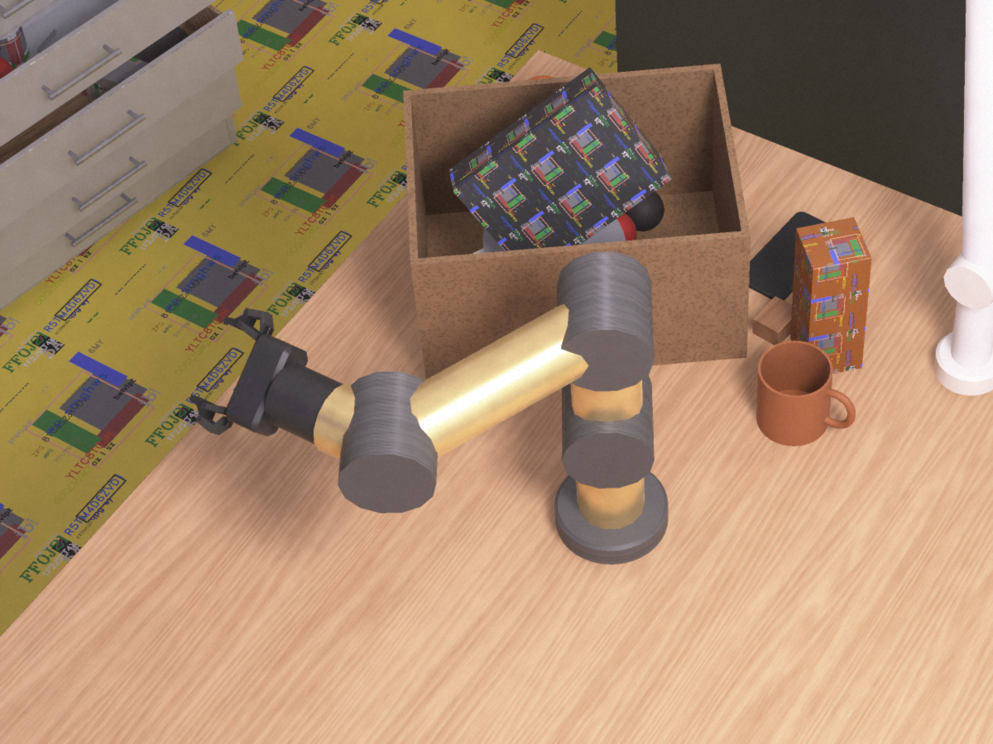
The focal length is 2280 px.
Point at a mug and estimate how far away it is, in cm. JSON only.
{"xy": [797, 394], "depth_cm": 278.9}
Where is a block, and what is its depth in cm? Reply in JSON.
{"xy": [774, 321], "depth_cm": 283.6}
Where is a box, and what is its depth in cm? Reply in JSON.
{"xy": [832, 291], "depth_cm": 269.1}
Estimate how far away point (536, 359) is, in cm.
236.6
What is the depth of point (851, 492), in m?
2.69
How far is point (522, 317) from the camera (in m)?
2.76
